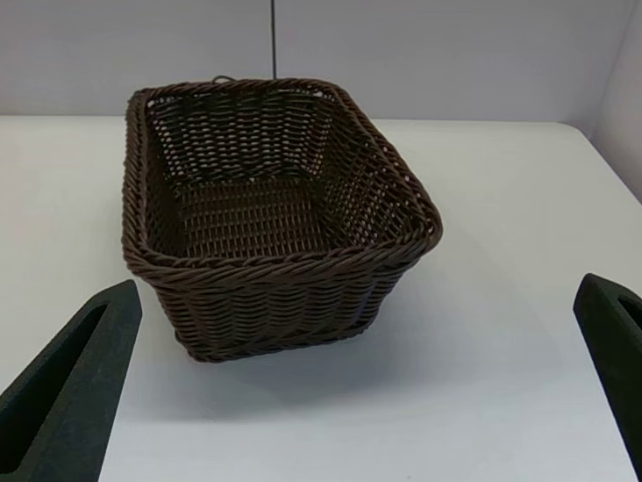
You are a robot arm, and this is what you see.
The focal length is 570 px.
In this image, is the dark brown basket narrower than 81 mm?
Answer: No.
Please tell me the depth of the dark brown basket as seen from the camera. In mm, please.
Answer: 537 mm.
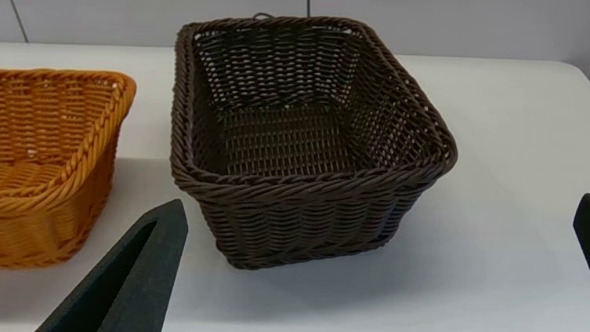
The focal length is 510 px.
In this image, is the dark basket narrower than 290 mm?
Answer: Yes.
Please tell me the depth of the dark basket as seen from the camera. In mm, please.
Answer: 538 mm.
